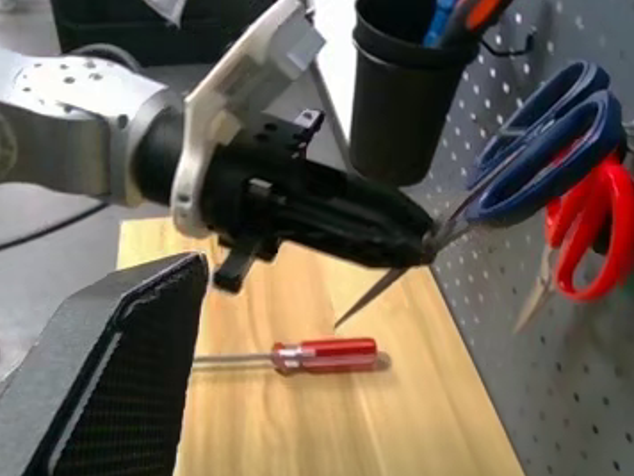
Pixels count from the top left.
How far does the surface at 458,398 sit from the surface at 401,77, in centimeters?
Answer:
Approx. 26 cm
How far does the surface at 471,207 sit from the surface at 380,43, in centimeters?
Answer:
Approx. 15 cm
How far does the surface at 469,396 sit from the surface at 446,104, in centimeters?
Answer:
Approx. 23 cm
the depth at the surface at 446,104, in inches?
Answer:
Approx. 17 in
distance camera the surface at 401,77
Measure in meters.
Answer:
Approx. 0.42 m
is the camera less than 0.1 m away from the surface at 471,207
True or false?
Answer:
False
